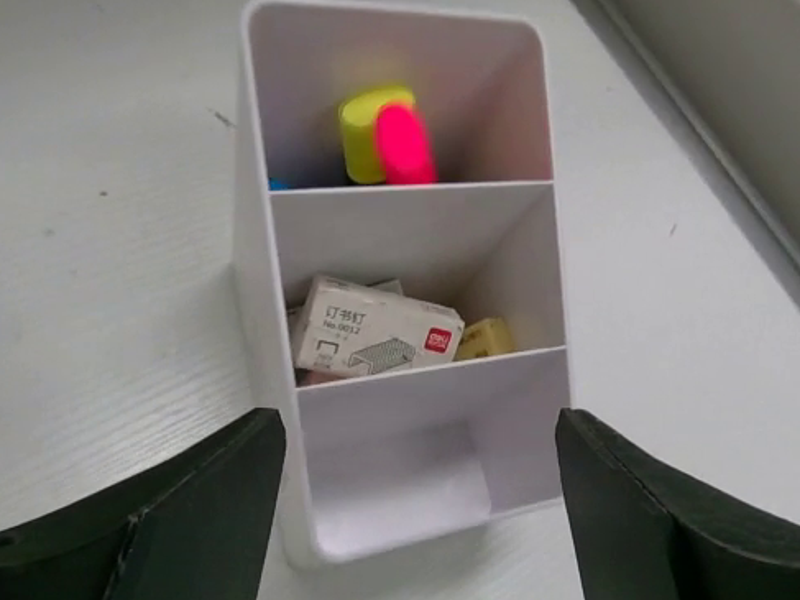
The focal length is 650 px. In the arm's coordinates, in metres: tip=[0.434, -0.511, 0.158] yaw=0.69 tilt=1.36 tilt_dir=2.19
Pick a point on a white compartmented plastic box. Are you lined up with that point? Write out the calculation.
White compartmented plastic box: at (400, 457)
Where the gripper would land if lowered vertically: (323, 524)
Offset right in the image ≈ 0.030 m
Offset up in the image ≈ 0.028 m
Image right, in the arm's axes = (cos(yaw), sin(yaw)) = (cos(0.69), sin(0.69)) = (0.771, 0.637)
Image up, in the arm's axes = (-sin(yaw), cos(yaw)) = (-0.637, 0.771)
Move = offset right · image right + offset up · image up = 0.030 · (0.771, 0.637) + 0.028 · (-0.637, 0.771) = (0.005, 0.041) m
New position = tip + move = (0.434, -0.511) + (0.005, 0.041) = (0.439, -0.470) m
Length of the move = √(0.005² + 0.041²) = 0.041 m
Lined up (within 0.02 m)? 0.041 ≥ 0.02, so no
